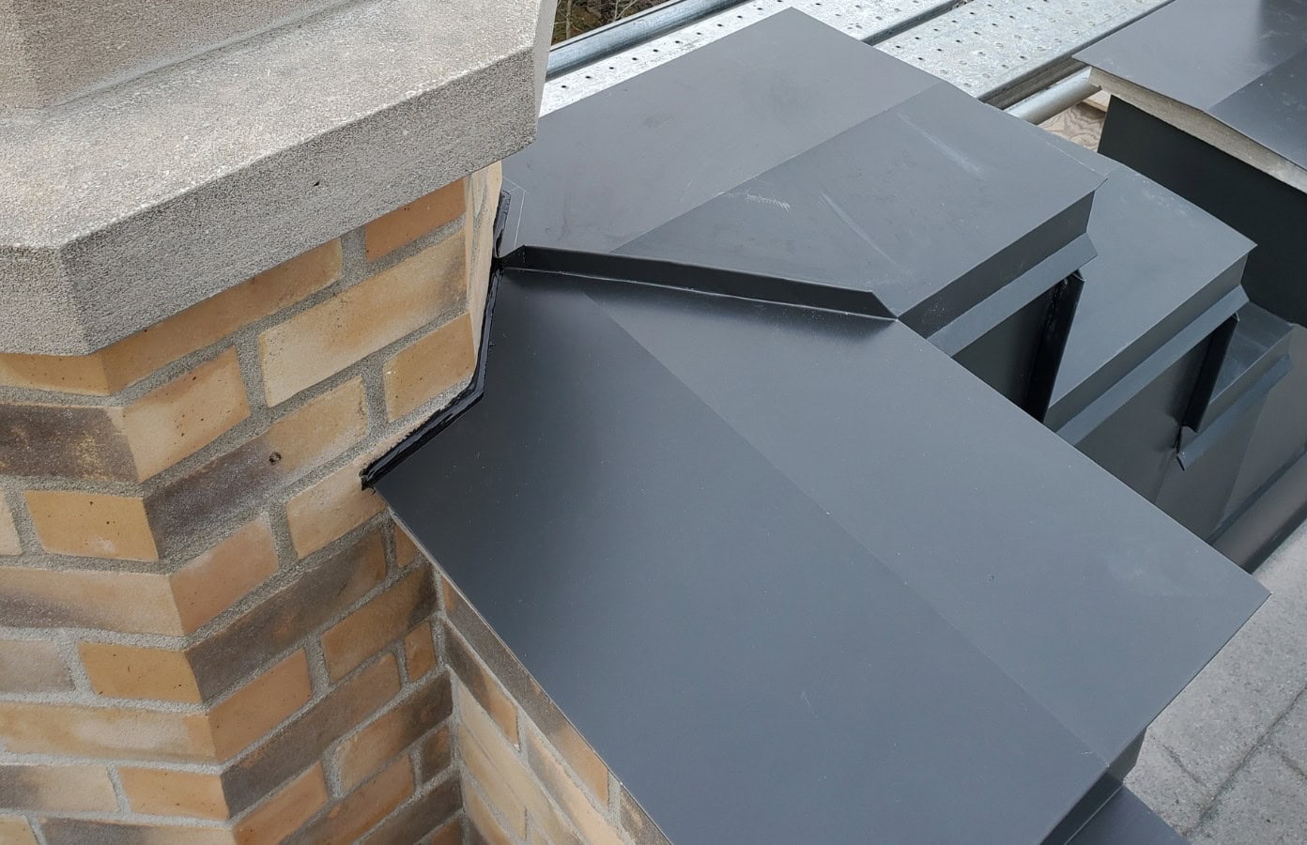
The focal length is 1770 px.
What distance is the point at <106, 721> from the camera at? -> 159 cm
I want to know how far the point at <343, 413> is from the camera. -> 153 cm
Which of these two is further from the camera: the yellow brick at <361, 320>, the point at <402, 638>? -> the point at <402, 638>
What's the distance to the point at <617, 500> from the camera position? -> 157 cm
